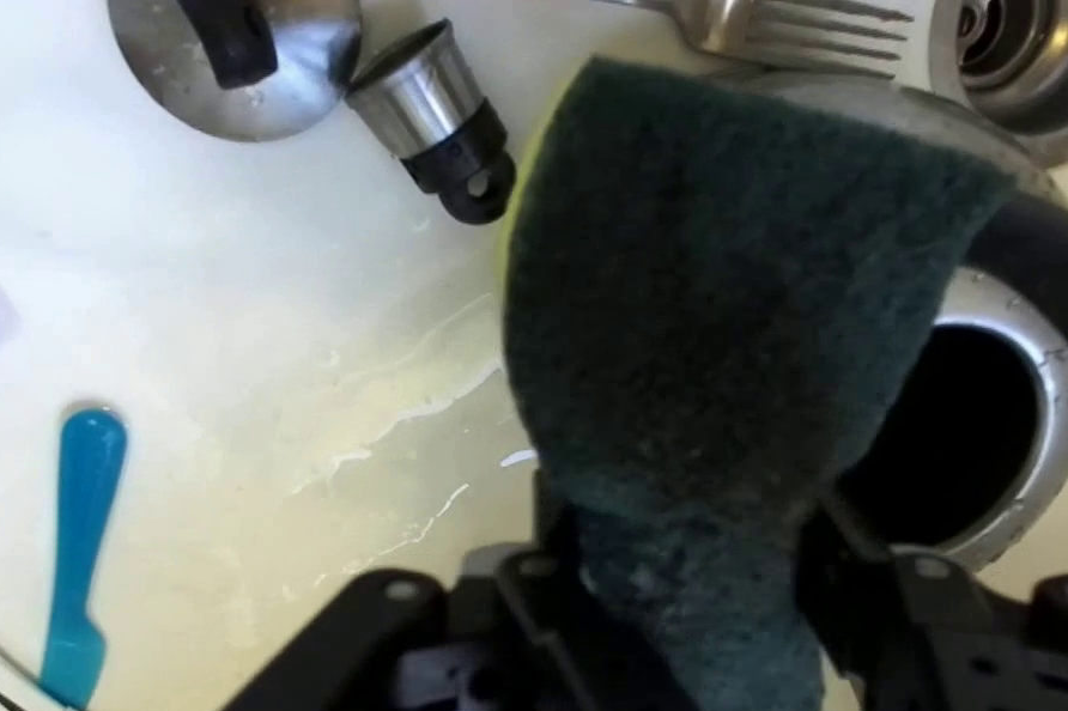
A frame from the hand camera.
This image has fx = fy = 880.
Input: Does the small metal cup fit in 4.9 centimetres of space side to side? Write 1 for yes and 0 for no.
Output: 1
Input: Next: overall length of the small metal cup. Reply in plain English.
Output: 6.3 centimetres end to end.
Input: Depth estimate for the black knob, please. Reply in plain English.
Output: Roughly 24.2 centimetres.
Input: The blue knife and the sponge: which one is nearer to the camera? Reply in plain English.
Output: The sponge is closer to the camera.
